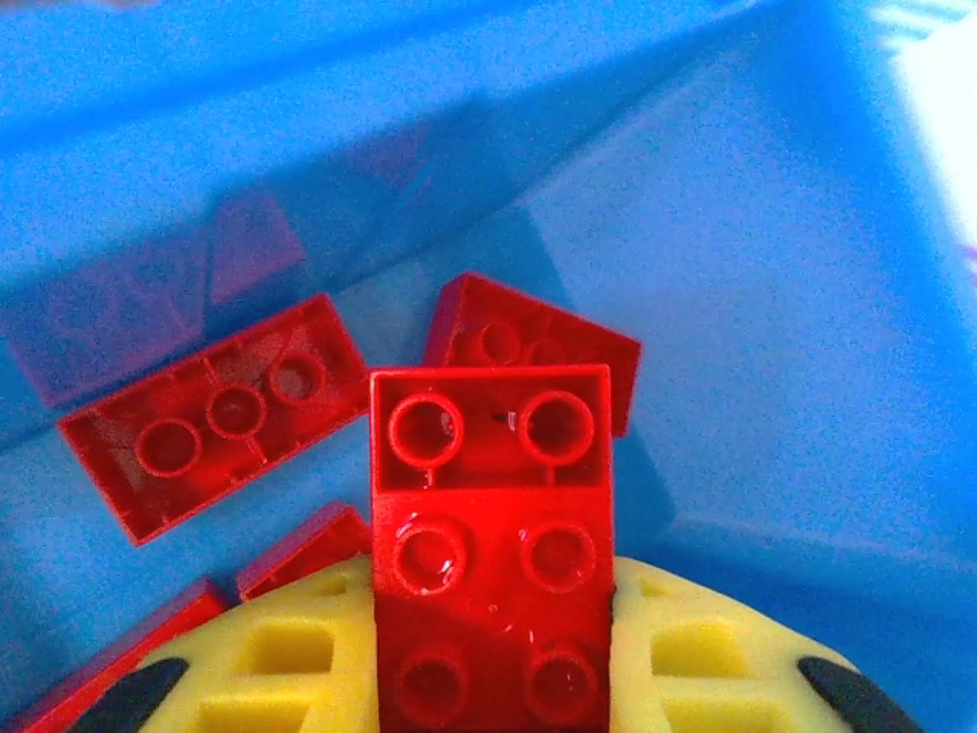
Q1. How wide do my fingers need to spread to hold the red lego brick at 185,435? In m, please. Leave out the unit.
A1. 0.031

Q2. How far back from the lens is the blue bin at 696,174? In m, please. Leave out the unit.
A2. 0.142

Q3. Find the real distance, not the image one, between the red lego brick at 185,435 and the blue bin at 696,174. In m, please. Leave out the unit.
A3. 0.134

